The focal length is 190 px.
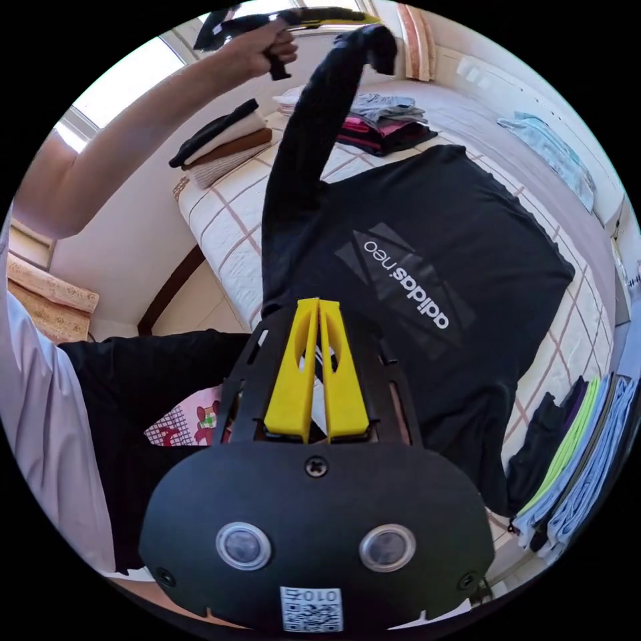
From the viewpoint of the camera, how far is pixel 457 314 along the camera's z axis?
9.46 inches

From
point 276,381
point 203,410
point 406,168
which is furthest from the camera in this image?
point 203,410

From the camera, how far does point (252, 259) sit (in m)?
0.342

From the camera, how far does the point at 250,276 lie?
13.36 inches

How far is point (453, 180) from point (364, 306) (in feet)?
1.220

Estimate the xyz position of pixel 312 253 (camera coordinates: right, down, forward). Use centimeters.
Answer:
(-1.4, -12.3, 30.2)

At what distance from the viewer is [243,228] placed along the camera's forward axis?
0.360 m

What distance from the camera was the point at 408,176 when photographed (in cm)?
29.7

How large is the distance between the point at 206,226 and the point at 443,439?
2.216 ft

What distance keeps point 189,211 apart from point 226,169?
176 mm

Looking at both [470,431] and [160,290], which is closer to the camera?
[470,431]

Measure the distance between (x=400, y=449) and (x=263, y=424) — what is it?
0.049 metres

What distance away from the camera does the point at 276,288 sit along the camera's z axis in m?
0.302

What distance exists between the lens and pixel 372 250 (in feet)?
0.931

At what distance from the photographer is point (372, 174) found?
1.019 ft

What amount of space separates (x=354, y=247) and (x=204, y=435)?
2.304 feet

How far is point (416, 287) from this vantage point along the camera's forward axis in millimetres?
260

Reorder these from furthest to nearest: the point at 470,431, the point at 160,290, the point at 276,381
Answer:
the point at 160,290
the point at 470,431
the point at 276,381

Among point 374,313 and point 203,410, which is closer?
point 374,313

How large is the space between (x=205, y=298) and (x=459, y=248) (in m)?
1.215

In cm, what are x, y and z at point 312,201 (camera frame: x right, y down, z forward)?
(-1.6, -23.7, 30.9)

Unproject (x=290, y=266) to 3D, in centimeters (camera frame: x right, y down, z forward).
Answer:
(-5.1, -10.1, 30.4)

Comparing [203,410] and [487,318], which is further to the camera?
[203,410]
